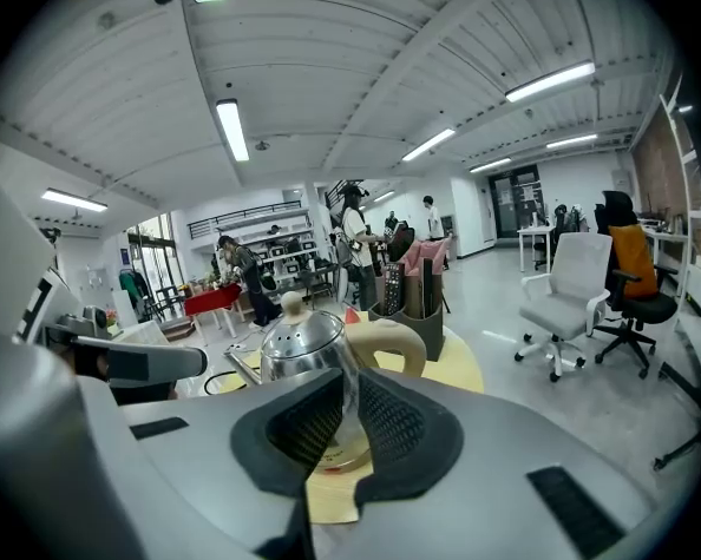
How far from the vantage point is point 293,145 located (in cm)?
256.3

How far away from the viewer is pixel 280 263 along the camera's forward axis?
138.03 inches

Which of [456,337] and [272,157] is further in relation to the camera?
[272,157]

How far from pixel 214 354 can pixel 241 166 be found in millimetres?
3246

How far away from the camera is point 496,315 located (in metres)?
1.67

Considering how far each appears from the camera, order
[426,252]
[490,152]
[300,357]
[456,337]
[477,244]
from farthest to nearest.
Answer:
1. [477,244]
2. [490,152]
3. [426,252]
4. [456,337]
5. [300,357]

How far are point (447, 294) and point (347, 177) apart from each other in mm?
3476

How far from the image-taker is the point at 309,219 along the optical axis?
3.81 m

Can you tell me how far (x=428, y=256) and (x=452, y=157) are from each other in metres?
3.79

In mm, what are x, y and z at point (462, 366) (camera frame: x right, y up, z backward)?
(212, -164, -288)

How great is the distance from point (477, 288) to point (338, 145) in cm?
342.8

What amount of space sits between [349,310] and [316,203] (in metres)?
3.82

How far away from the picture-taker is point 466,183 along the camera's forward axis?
425.7cm

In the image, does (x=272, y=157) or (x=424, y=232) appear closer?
(x=272, y=157)

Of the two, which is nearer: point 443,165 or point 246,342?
point 246,342

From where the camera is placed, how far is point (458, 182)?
4155 millimetres

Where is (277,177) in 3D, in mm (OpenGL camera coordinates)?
(-1609, 2287, -3473)

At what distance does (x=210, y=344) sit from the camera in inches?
85.21

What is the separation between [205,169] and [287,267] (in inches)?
94.90

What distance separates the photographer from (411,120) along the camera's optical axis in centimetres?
230.4

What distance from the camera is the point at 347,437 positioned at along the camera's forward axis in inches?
6.41

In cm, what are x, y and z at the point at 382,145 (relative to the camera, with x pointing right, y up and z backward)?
(66.2, 272.5, -307.3)

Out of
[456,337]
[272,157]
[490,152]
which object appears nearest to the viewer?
[456,337]
